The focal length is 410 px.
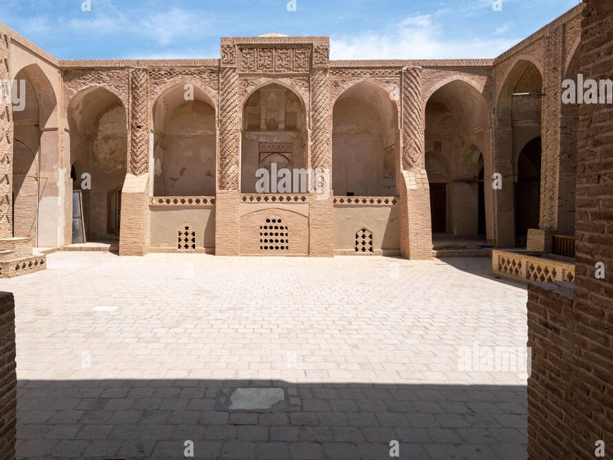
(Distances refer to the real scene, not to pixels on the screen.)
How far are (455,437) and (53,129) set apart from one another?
55.4 feet

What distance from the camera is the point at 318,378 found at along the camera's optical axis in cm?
468

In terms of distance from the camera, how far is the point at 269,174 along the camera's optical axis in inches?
750

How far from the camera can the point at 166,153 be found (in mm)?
19147

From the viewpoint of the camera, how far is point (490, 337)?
627 cm

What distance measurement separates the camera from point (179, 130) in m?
19.0

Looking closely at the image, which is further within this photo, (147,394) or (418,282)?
(418,282)

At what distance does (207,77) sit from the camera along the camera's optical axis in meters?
15.7

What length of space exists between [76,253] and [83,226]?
227cm

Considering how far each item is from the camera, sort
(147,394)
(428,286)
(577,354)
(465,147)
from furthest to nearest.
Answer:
(465,147), (428,286), (147,394), (577,354)

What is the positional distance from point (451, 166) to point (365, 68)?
6442mm

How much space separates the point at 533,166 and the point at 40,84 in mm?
20236

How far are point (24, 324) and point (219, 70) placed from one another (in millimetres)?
11828

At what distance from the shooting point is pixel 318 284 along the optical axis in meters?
10.3

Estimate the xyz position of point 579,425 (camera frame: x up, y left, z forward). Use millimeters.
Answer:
(-1209, -1696, 2688)

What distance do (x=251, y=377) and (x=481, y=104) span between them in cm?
1525

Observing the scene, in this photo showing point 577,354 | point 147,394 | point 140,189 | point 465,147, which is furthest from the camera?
point 465,147

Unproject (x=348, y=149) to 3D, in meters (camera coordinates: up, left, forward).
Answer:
(3.80, -1.93, 19.38)

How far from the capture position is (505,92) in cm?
1534

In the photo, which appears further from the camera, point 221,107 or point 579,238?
point 221,107

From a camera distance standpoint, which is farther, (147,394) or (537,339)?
(147,394)

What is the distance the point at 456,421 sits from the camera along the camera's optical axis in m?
3.85

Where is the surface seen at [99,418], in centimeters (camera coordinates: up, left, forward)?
(-168, 185, 371)
